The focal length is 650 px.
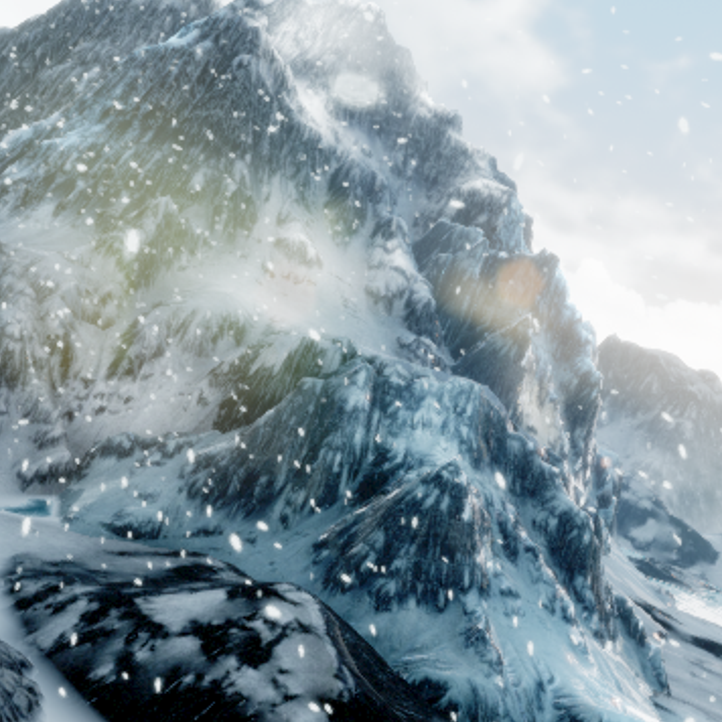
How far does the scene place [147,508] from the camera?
13.3m

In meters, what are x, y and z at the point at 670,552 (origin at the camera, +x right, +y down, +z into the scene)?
(26.66, 16.15, 55.46)

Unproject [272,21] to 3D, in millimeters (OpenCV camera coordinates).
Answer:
(-5636, -22153, 40570)

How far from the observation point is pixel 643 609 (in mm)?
22034

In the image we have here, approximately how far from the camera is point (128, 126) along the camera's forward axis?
25.7m

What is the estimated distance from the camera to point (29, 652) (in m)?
8.14

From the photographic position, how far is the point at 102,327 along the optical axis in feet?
55.2

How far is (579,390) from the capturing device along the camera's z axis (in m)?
32.7

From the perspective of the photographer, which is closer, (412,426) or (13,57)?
(412,426)

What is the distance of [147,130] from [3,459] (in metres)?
16.5

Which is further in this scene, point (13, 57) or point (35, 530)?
point (13, 57)

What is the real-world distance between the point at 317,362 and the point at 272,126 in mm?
17053

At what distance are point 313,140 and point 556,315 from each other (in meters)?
15.7

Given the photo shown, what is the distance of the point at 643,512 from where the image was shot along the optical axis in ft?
194

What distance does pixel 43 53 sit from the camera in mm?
35707

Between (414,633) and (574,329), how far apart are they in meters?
26.0

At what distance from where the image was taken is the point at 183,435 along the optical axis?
15.7m

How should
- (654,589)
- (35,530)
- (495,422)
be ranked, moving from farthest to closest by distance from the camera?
(654,589), (495,422), (35,530)

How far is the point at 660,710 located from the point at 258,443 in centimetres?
967

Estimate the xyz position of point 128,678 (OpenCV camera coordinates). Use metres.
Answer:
(-2.44, 3.35, 7.70)

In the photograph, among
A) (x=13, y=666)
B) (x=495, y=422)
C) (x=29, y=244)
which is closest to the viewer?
(x=13, y=666)

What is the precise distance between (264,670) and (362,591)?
4.13 meters

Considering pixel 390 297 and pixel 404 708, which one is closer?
pixel 404 708
